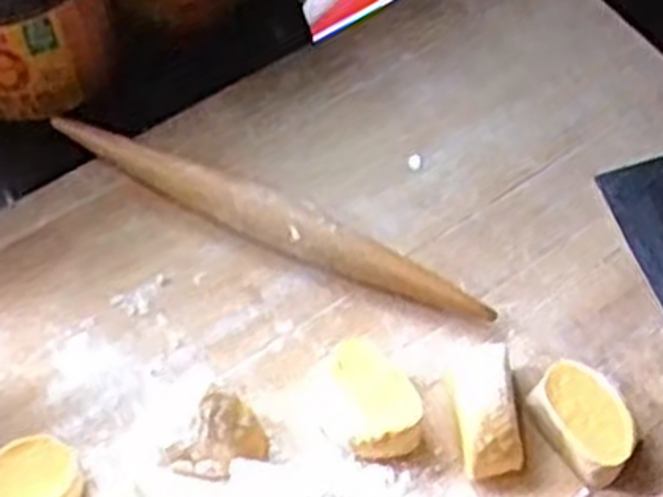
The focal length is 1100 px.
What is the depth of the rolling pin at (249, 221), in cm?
57.4
